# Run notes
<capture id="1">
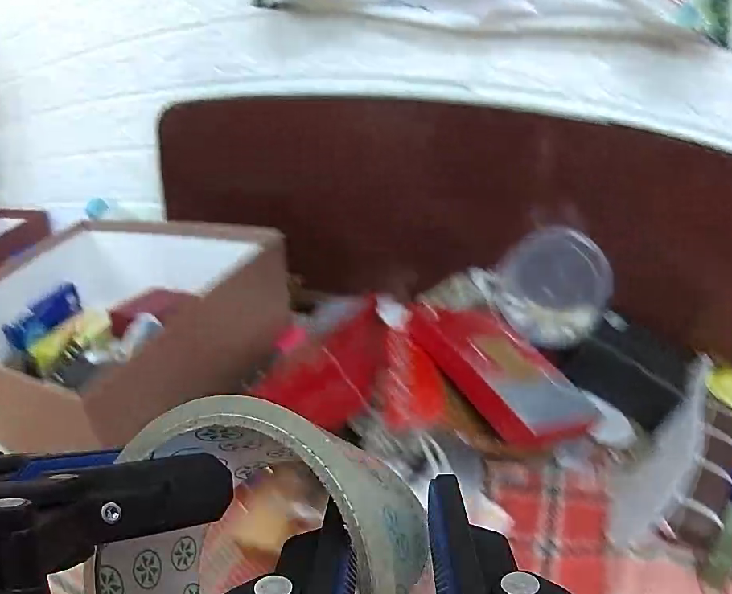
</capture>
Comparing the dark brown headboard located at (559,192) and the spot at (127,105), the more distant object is the spot at (127,105).
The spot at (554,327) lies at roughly 39.2 cm from the camera.
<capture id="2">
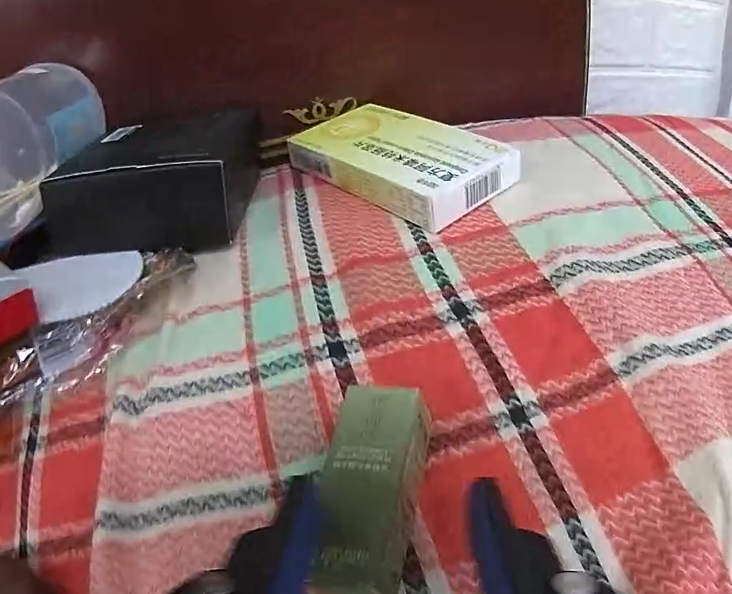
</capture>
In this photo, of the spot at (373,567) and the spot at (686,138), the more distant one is the spot at (686,138).
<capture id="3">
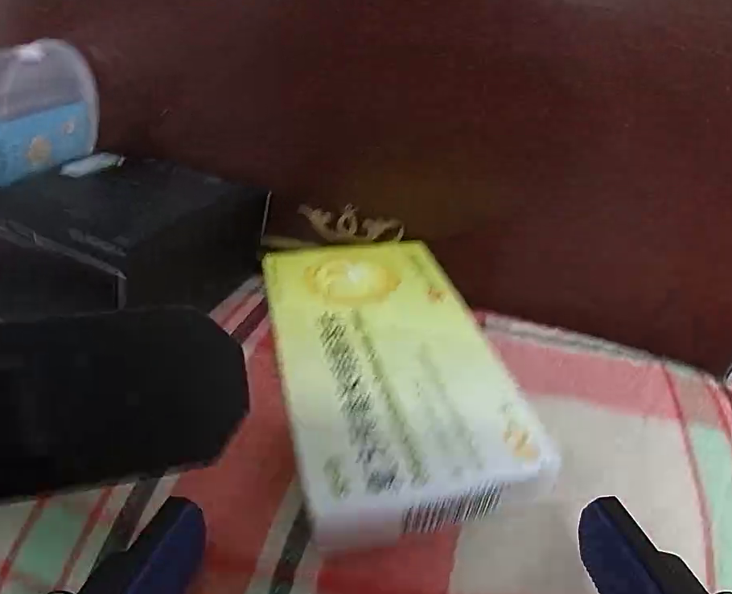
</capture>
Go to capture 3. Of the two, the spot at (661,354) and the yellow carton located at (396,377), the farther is the spot at (661,354).
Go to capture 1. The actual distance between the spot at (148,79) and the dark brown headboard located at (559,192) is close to 50.3 cm.
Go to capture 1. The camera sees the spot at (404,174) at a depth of 47.6 cm.
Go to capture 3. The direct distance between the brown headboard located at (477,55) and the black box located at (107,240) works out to 14.6 cm.
